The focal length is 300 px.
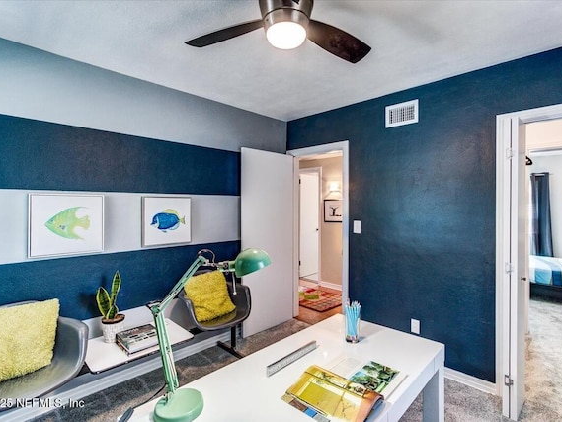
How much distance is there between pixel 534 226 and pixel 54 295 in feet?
24.3

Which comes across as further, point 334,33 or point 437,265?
point 437,265

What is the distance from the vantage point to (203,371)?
8.88 ft

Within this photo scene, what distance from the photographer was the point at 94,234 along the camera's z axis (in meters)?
2.41

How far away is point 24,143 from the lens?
216cm

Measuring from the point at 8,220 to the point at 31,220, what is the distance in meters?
0.12

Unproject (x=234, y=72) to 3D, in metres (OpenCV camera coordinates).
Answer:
(-0.38, -1.15, 2.53)

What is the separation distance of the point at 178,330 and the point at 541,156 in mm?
7021

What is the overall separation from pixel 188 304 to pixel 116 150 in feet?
4.73

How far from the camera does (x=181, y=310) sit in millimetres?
3033

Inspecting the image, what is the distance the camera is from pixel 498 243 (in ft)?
7.45

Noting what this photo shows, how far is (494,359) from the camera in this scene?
7.56 feet

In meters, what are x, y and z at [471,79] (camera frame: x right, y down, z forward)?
(1.56, -1.07, 2.42)

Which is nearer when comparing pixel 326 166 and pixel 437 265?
pixel 437 265

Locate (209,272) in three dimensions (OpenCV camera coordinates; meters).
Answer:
(-0.72, 0.62, 3.09)

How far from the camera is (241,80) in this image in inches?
106

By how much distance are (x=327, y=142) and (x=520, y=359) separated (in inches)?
102

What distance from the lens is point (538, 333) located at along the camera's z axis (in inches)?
132

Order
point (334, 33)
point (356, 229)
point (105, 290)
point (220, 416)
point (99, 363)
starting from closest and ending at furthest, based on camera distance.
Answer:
1. point (220, 416)
2. point (334, 33)
3. point (99, 363)
4. point (105, 290)
5. point (356, 229)

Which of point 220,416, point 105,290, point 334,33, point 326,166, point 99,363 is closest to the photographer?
point 220,416

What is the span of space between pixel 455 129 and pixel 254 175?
202cm

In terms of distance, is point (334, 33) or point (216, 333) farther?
point (216, 333)

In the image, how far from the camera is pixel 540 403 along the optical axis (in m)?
2.14
